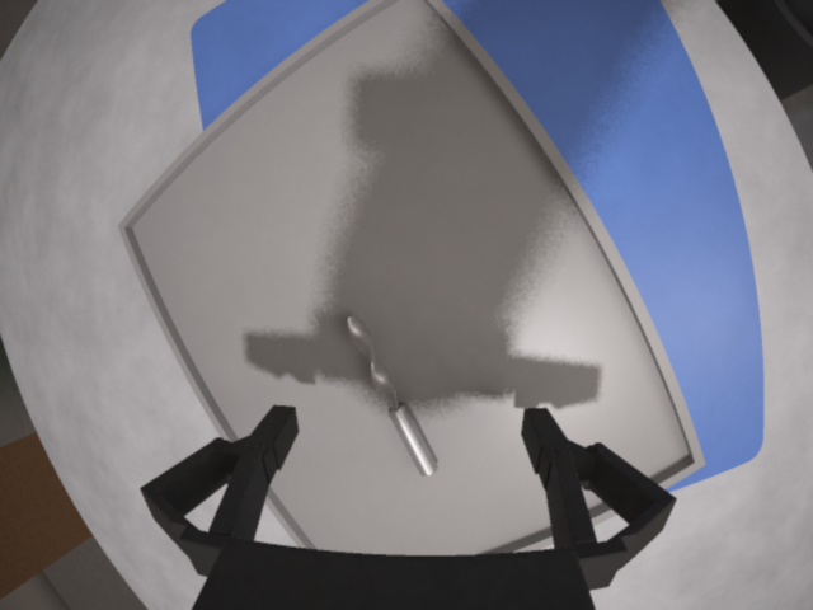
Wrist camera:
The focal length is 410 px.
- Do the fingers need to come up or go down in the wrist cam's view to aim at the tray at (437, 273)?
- Up.
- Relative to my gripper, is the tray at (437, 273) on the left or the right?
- It's right for the tray at (437, 273).
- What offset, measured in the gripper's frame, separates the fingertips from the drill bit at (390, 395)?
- Go 0.4 in left, 0.0 in up and 0.9 in forward.
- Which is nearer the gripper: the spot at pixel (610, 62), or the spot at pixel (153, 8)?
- The spot at pixel (610, 62) — that one's closer.
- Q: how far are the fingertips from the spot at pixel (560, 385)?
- I estimate 3.0 in.
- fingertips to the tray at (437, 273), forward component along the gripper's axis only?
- The tray at (437, 273) is 1.4 in ahead.
